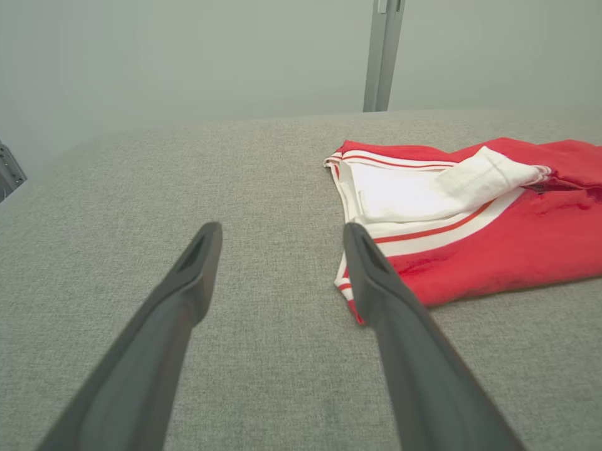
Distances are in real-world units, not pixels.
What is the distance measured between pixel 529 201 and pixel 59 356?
35.1cm

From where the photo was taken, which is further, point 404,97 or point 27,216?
point 404,97

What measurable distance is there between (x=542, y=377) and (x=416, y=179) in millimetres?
153

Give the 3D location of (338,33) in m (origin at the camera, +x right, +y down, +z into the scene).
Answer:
(0.086, -0.430, 0.674)

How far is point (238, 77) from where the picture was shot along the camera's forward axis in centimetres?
71.0

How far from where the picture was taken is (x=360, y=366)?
0.18 metres

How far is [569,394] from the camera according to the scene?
17.4cm

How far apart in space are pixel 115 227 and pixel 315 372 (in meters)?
0.21

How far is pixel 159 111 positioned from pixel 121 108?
0.10 meters

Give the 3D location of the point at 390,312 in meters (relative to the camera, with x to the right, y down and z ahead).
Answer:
(0.023, 0.022, 0.081)

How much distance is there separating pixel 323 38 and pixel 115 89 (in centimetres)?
51.1

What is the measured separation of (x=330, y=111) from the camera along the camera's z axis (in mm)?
782

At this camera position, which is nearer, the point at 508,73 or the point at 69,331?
the point at 69,331

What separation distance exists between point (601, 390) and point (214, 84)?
78.7 cm

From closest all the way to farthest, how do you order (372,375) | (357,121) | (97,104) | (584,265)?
(372,375)
(584,265)
(357,121)
(97,104)

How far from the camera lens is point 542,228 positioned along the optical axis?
23.5 cm

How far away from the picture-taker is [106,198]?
29.7cm

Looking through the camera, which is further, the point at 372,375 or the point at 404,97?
the point at 404,97

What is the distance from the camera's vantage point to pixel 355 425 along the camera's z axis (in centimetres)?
16.3

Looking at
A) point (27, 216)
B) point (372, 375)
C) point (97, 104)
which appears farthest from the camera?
point (97, 104)

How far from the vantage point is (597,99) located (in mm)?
835

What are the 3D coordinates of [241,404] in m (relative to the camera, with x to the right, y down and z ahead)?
(-0.032, 0.098, 0.166)

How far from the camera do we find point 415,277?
20.8cm
